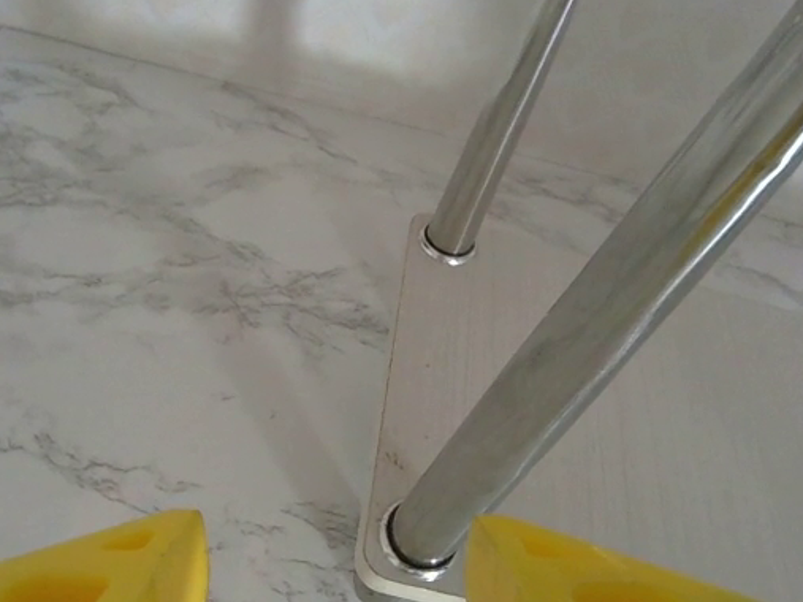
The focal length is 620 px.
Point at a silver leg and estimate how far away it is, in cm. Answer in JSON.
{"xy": [776, 110], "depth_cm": 8.6}
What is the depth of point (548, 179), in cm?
48.7
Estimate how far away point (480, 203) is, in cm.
29.2
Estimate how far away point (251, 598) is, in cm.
26.8
